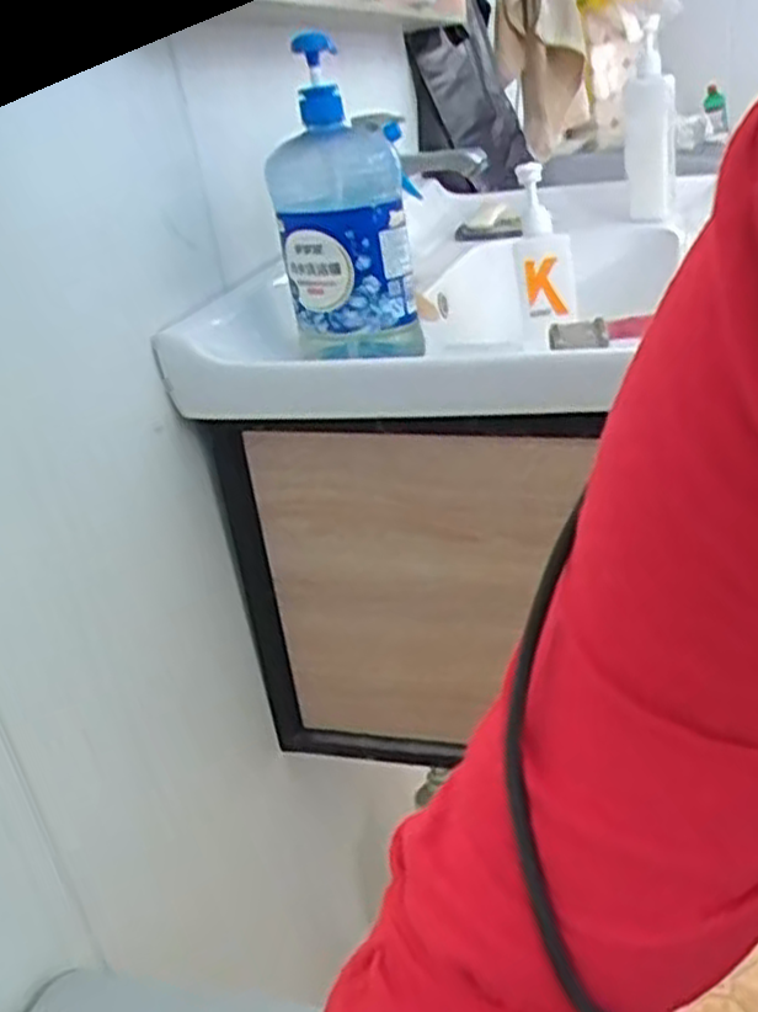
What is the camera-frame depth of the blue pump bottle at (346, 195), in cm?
77.0
